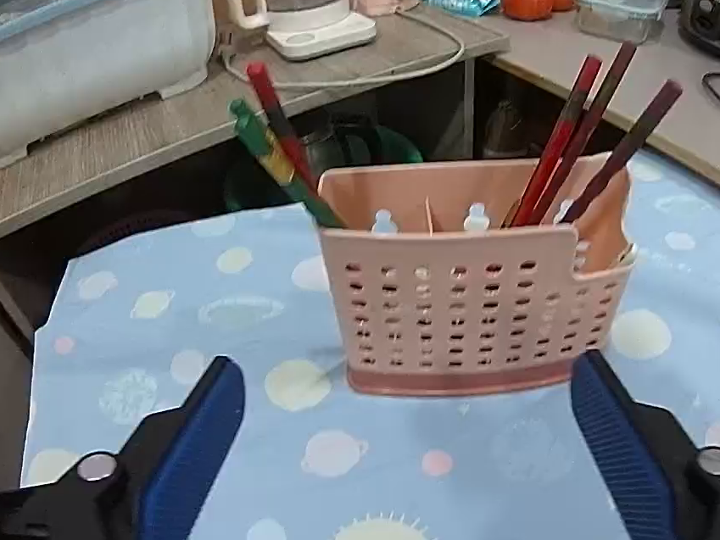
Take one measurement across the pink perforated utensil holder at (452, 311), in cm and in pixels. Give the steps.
Physical size ≈ 17.7 cm
Opposite edges: (329, 286), (631, 268)
Size in pixels = √((631 - 329)² + (286 - 268)²) = 303 px
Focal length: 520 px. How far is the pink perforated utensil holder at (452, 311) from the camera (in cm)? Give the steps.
Depth = focal length · physical size / size in pixels = 520 · 17.7 / 303 = 30.4 cm
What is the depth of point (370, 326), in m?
0.311
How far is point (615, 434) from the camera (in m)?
0.088
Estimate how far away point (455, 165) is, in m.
0.313
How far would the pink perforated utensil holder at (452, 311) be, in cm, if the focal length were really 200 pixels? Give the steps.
Depth = focal length · physical size / size in pixels = 200 · 17.7 / 303 = 11.7 cm
